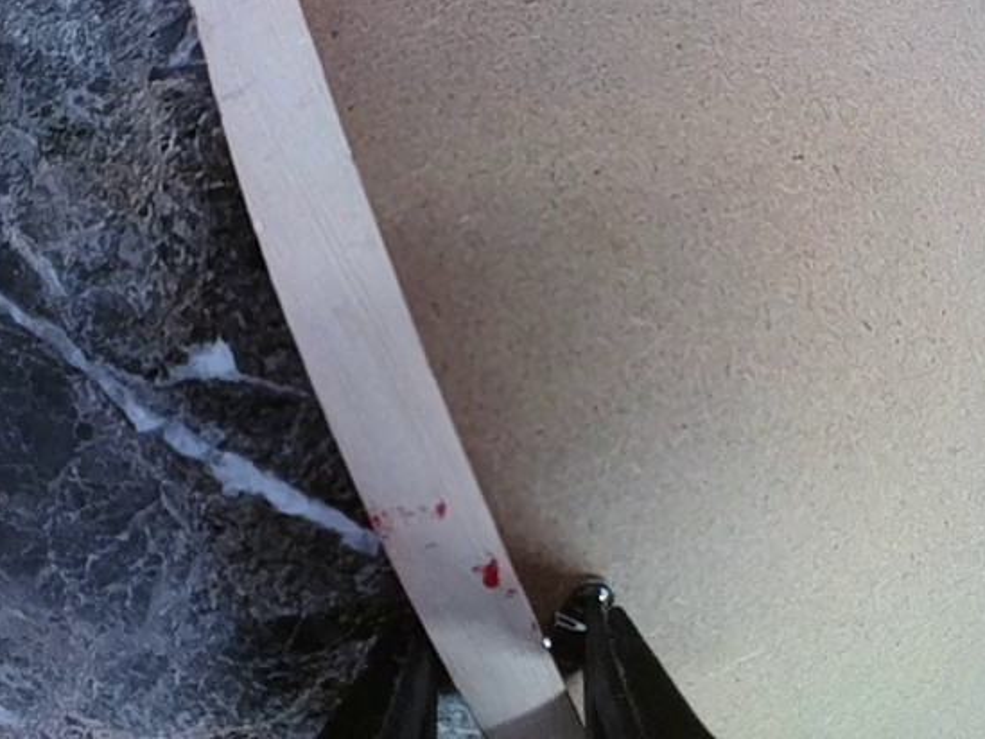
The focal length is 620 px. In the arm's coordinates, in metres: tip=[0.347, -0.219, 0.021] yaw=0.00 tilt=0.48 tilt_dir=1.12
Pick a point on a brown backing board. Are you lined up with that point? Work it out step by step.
Brown backing board: at (716, 151)
Where the gripper would land: (510, 637)
Gap right in the picture ≈ 0.038 m
Gap up in the picture ≈ 0.080 m
Picture right, in the arm's axes = (cos(yaw), sin(yaw)) = (cos(0.00), sin(0.00)) = (1.000, 0.000)
Picture up, in the arm's axes = (-sin(yaw), cos(yaw)) = (0.000, 1.000)
Move = gap right × picture right + gap up × picture up = 0.038 × (1.000, 0.000) + 0.080 × (0.000, 1.000) = (0.038, 0.080) m
Target = tip + move = (0.347, -0.219) + (0.038, 0.080) = (0.385, -0.139) m
Length of the move = √(0.038² + 0.080²) = 0.089 m
Lined up (within 0.02 m)? 0.089 ≥ 0.02, so no
